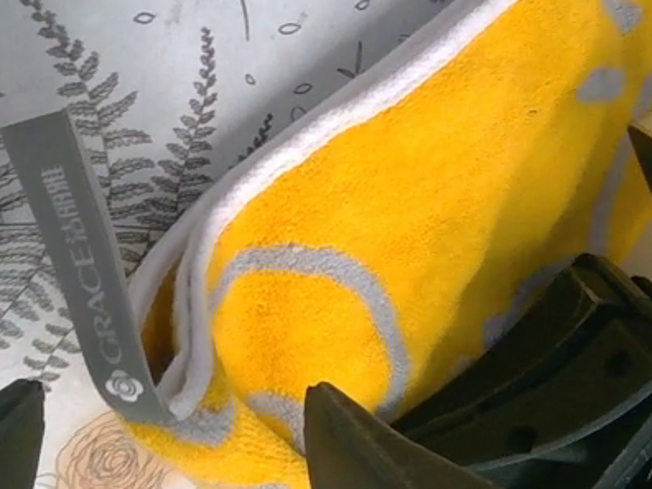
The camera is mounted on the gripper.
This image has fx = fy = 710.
Query: In three-dimensional space, how far apart are the point at <195, 55> and the point at <231, 122>? Answer in a sentence.
Result: The actual distance between the point at <195, 55> and the point at <231, 122> is close to 19 mm.
Query: Seen from the camera, which is farther off, the point at <195, 55> or the point at <493, 453>? Answer in a sentence.
Result: Of the point at <195, 55> and the point at <493, 453>, the more remote from the camera is the point at <493, 453>.
Query: Depth estimate for the point at <231, 122>, please. Answer in a sentence.
Result: From the viewpoint of this photo, the point at <231, 122> is 172 mm away.
Query: Which one is farther, camera-wise: the point at <279, 251> or the point at <399, 391>? Answer in a sentence.
Result: Measured from the camera, the farther of the point at <279, 251> and the point at <399, 391> is the point at <399, 391>.
Query: How far into the scene is the point at <106, 274>, counting from the camera? Answer in a sentence.
Result: The distance between the lens and the point at <106, 274> is 148 mm.
